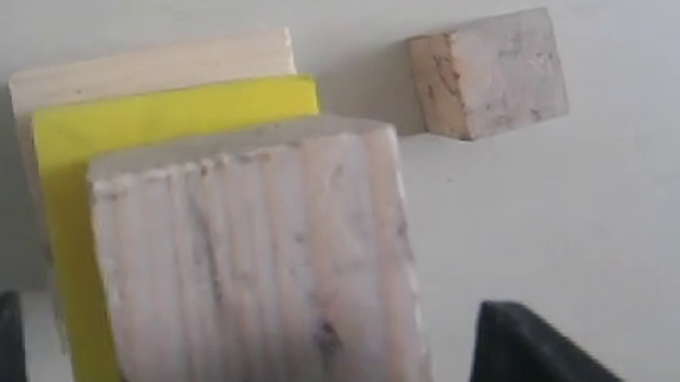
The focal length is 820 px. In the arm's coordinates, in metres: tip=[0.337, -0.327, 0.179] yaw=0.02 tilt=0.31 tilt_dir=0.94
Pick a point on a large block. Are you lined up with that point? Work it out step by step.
Large block: pixel (255, 255)
Going straight down, the gripper lands at: (251, 341)
Gap right in the picture ≈ 0.001 m
Gap up in the picture ≈ 0.013 m
Picture right, in the arm's axes = (cos(yaw), sin(yaw)) = (cos(0.02), sin(0.02)) = (1.000, 0.020)
Picture up, in the arm's axes = (-sin(yaw), cos(yaw)) = (-0.020, 1.000)
Move = gap right × picture right + gap up × picture up = 0.001 × (1.000, 0.020) + 0.013 × (-0.020, 1.000) = (0.001, 0.013) m
Target = tip + move = (0.337, -0.327) + (0.001, 0.013) = (0.338, -0.314) m
Length of the move = √(0.001² + 0.013²) = 0.013 m
Lined up (within 0.02 m)? 0.013 < 0.02, so yes
